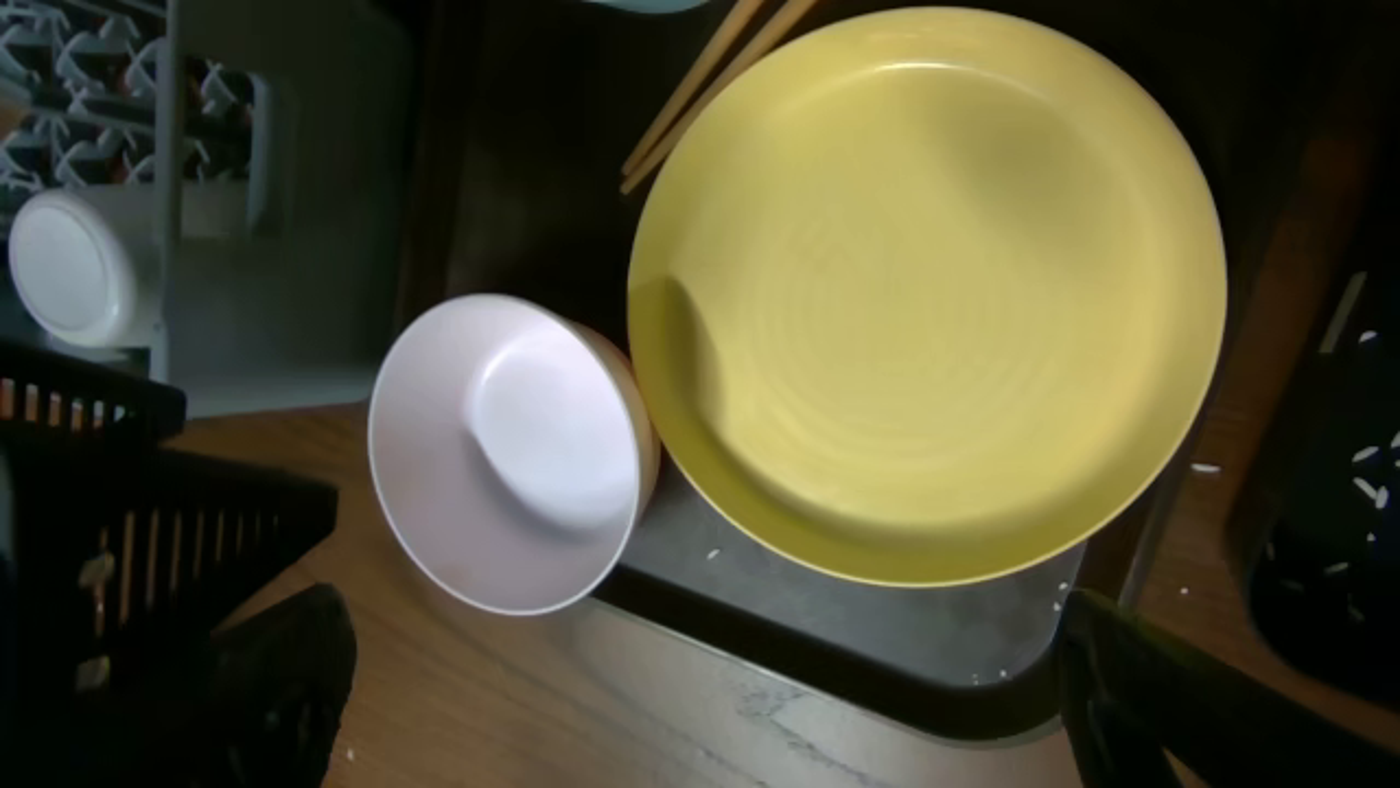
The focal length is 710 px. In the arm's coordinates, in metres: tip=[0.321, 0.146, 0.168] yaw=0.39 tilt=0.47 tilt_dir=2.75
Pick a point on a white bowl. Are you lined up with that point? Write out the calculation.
White bowl: at (512, 438)
Spot straight below the gripper: (860, 441)
Error right in the picture ≈ -0.148 m
Error up in the picture ≈ -0.008 m
Picture right, in the arm's axes = (cos(yaw), sin(yaw)) = (cos(0.39), sin(0.39)) = (0.925, 0.380)
Picture up, in the arm's axes = (-sin(yaw), cos(yaw)) = (-0.380, 0.925)
Move = error right × picture right + error up × picture up = -0.148 × (0.925, 0.380) + (-0.008) × (-0.380, 0.925) = (-0.134, -0.064) m
New position = tip + move = (0.321, 0.146) + (-0.134, -0.064) = (0.187, 0.082) m
Length of the move = √((-0.134)² + (-0.064)²) = 0.148 m
Lined up (within 0.02 m)? 0.148 ≥ 0.02, so no
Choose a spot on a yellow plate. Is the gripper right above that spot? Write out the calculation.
Yellow plate: at (926, 285)
Spot straight below the gripper: (860, 441)
Error right in the picture ≈ 0.021 m
Error up in the picture ≈ 0.056 m
Picture right, in the arm's axes = (cos(yaw), sin(yaw)) = (cos(0.39), sin(0.39)) = (0.925, 0.380)
Picture up, in the arm's axes = (-sin(yaw), cos(yaw)) = (-0.380, 0.925)
Move = error right × picture right + error up × picture up = 0.021 × (0.925, 0.380) + 0.056 × (-0.380, 0.925) = (-0.002, 0.060) m
New position = tip + move = (0.321, 0.146) + (-0.002, 0.060) = (0.319, 0.206) m
Length of the move = √((-0.002)² + 0.060²) = 0.060 m
Lined up (within 0.02 m)? 0.060 ≥ 0.02, so no
